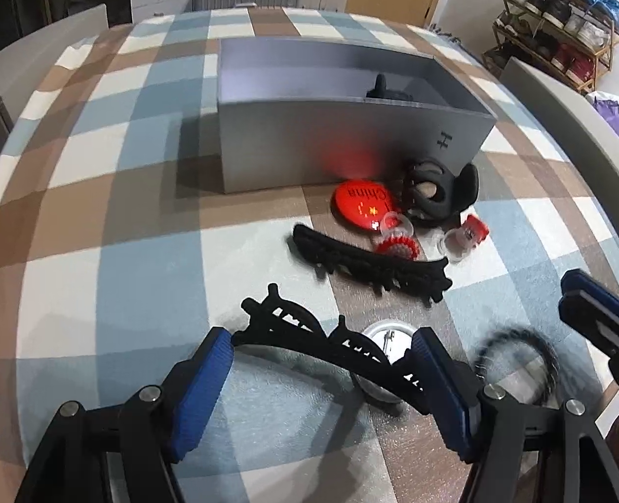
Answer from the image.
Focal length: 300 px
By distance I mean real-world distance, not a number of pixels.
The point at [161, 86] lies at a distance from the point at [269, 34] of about 18.4 centimetres.
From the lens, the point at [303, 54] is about 19.4 centimetres away.
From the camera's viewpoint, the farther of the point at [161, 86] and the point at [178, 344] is the point at [161, 86].
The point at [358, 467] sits 11.0 centimetres from the camera.
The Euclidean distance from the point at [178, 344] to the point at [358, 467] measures 10.0 centimetres.
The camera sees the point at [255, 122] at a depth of 13.9 centimetres.
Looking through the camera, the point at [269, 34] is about 33.1 centimetres away.
